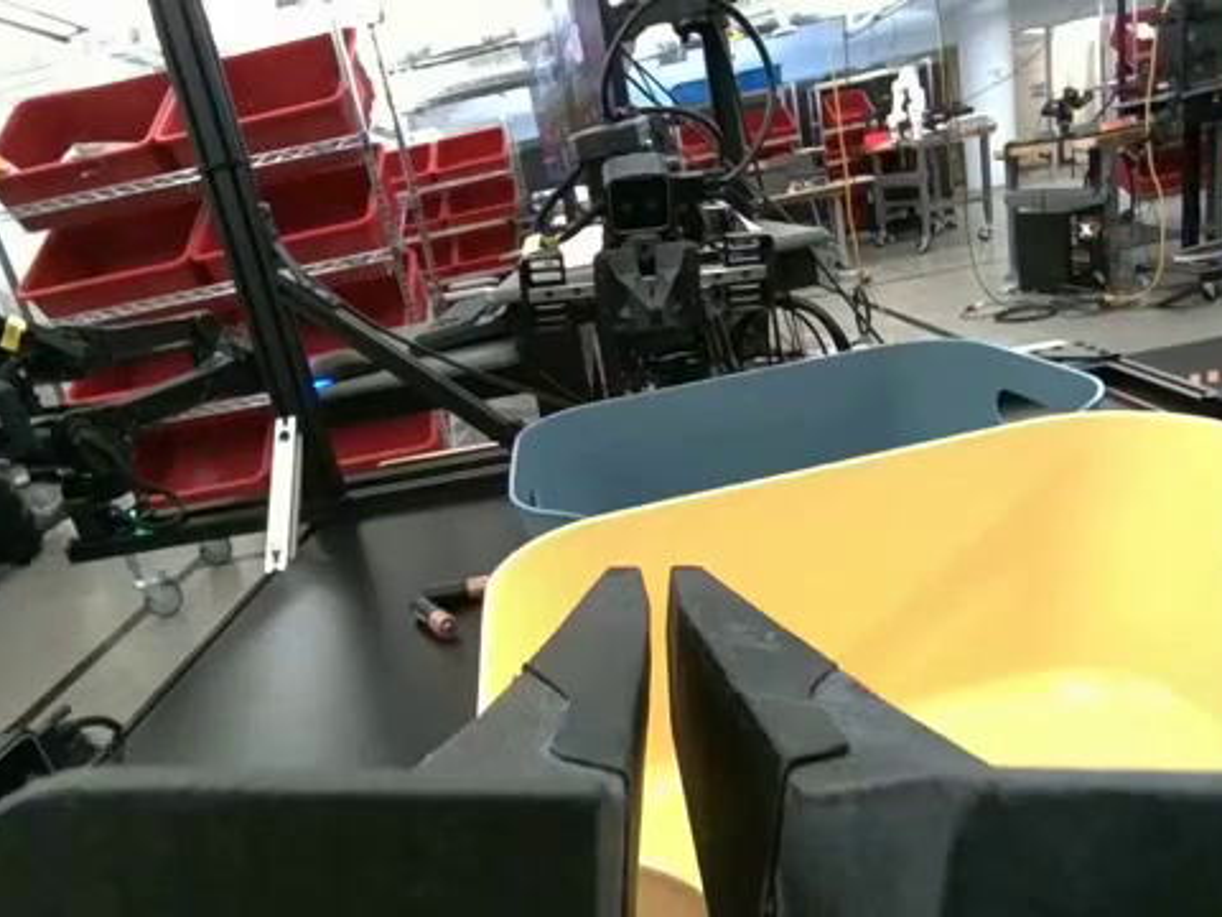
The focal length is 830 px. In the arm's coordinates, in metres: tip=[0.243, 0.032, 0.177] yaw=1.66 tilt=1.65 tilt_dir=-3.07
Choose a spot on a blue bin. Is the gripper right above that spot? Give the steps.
Blue bin: pixel (625, 454)
Spot straight below the gripper: below the image
Error right in the image ≈ 0.006 m
Error up in the image ≈ 0.396 m
Image right, in the arm's axes = (cos(yaw), sin(yaw)) = (cos(1.66), sin(1.66)) = (-0.089, 0.996)
Image up, in the arm's axes = (-sin(yaw), cos(yaw)) = (-0.996, -0.089)
Move = error right · image right + error up · image up = 0.006 · (-0.089, 0.996) + 0.396 · (-0.996, -0.089) = (-0.395, -0.029) m
Goal = tip + move = (0.243, 0.032) + (-0.395, -0.029) = (-0.152, 0.003) m
Length of the move = √((-0.395)² + (-0.029)²) = 0.396 m
Lined up (within 0.02 m)? 0.396 ≥ 0.02, so no
